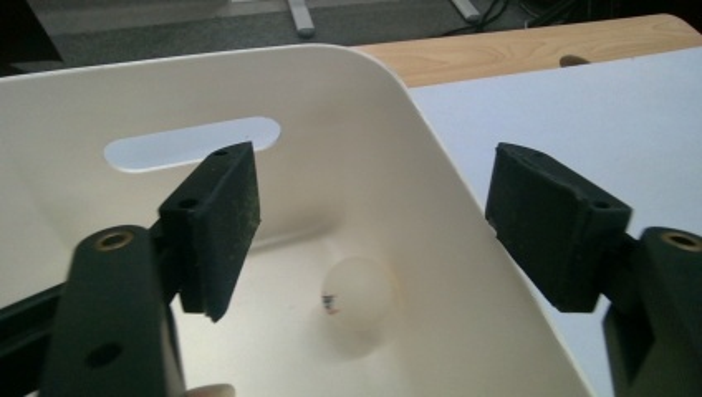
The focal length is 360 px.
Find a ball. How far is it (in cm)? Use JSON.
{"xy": [356, 305], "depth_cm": 24.0}
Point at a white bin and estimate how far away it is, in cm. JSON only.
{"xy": [431, 166], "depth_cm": 14.1}
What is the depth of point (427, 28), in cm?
162.9
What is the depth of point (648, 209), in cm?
31.9
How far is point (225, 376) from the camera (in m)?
0.212
